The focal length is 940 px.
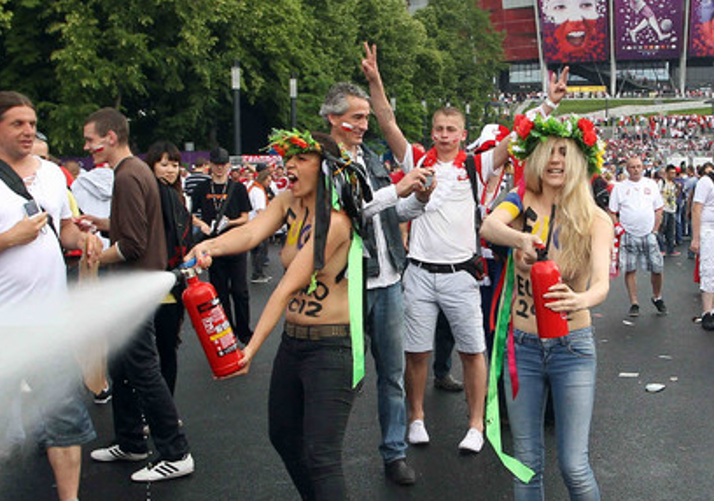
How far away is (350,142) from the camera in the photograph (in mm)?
5419

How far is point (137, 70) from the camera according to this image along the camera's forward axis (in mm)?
33859

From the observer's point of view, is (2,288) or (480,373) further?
(480,373)

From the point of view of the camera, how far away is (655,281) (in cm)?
1192

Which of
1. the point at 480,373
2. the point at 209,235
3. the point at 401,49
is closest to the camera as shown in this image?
the point at 480,373

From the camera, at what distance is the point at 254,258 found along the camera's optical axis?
17.2 m

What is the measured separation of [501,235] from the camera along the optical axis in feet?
13.3

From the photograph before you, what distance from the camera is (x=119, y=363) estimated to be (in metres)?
5.55

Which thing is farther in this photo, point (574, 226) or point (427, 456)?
point (427, 456)

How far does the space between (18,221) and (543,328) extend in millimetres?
2525

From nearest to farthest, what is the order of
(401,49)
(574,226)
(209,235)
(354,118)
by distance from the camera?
(574,226) → (354,118) → (209,235) → (401,49)

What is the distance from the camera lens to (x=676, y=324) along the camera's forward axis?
36.2 feet

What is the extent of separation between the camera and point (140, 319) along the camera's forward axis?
5.55 m

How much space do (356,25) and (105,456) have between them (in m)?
51.4

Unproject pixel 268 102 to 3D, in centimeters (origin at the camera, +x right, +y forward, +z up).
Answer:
(-428, 4603, 716)

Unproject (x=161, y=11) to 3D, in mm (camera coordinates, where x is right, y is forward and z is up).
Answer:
(-7192, 35194, 8805)

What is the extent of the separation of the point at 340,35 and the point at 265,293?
40.4 m

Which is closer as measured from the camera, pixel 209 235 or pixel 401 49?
pixel 209 235

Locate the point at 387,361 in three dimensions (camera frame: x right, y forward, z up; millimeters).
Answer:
(183, 5610, -664)

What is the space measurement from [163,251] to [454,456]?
2.25 meters

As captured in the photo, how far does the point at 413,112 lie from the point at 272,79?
728 inches

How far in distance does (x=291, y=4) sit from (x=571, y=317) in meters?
41.4

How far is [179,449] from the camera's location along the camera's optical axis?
5.72 meters
